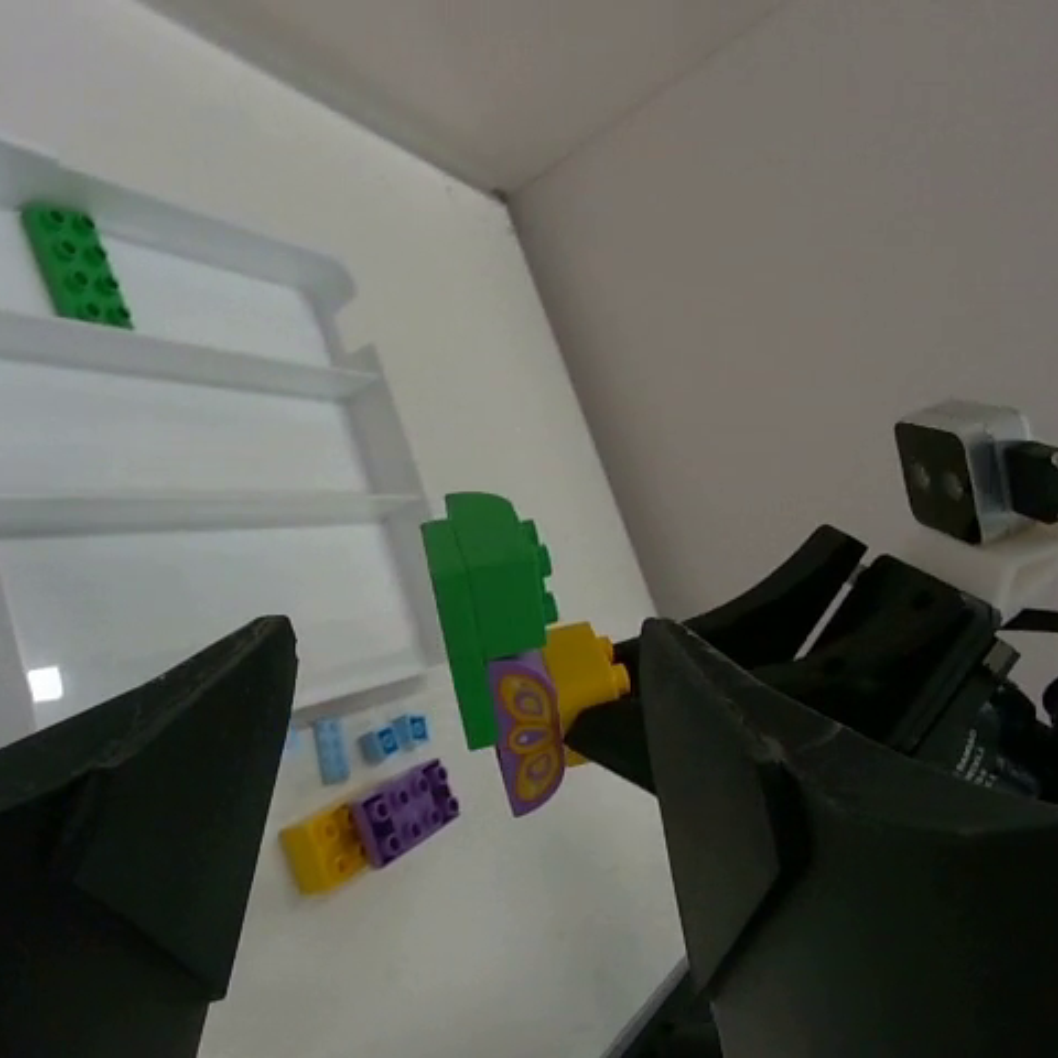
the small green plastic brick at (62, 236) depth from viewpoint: 397 millimeters
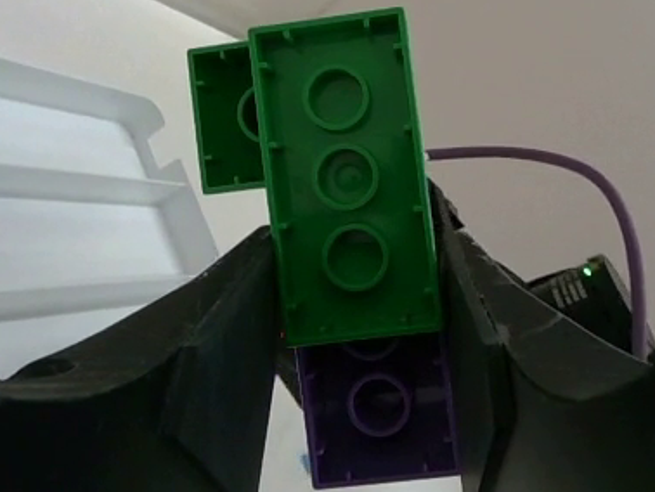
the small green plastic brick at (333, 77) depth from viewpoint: 139 millimeters
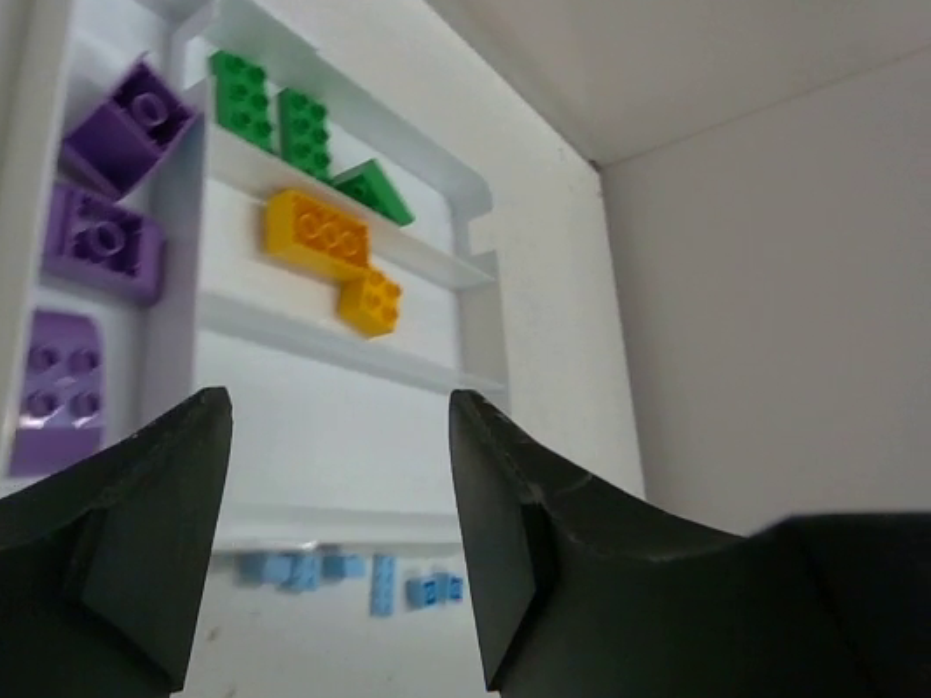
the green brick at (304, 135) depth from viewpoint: 395 millimeters
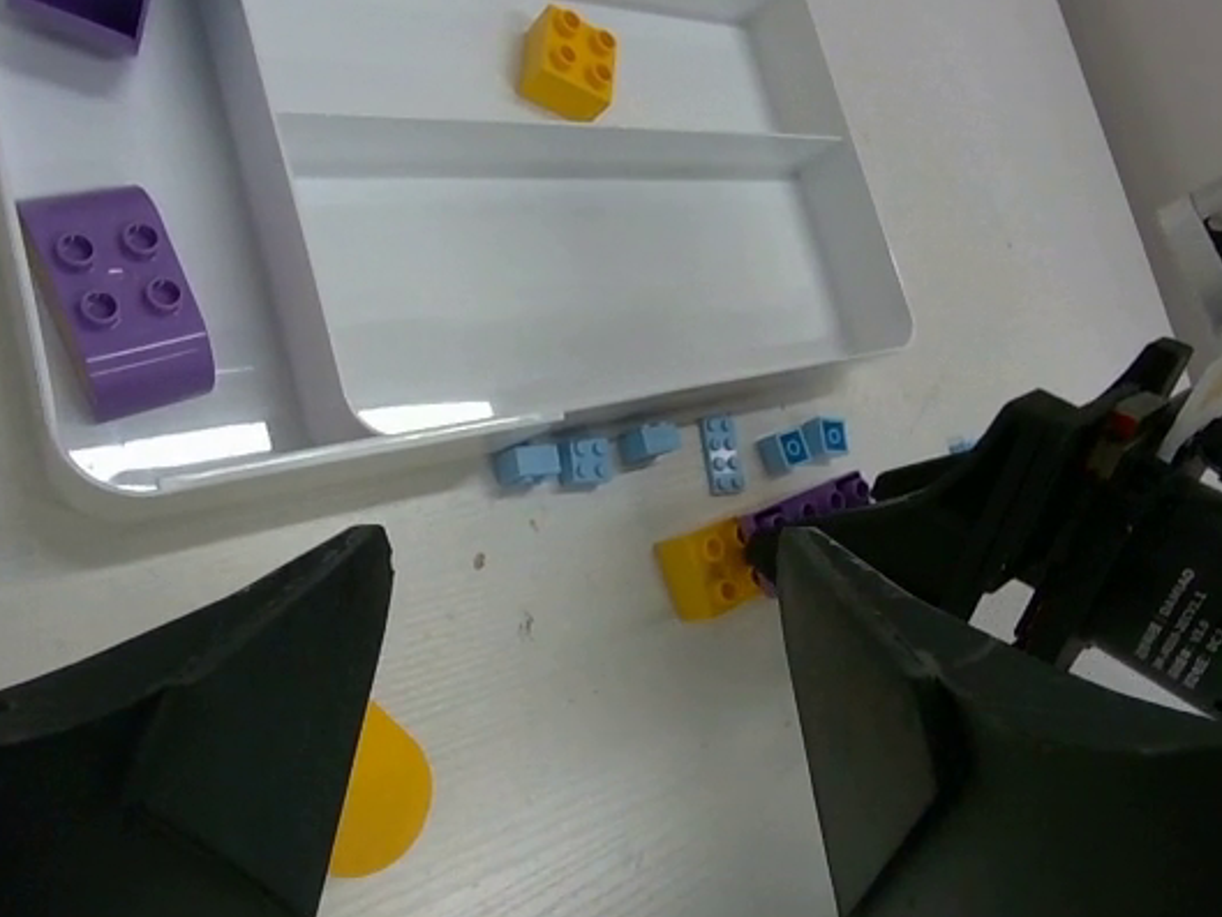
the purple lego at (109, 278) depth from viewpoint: 232 millimeters
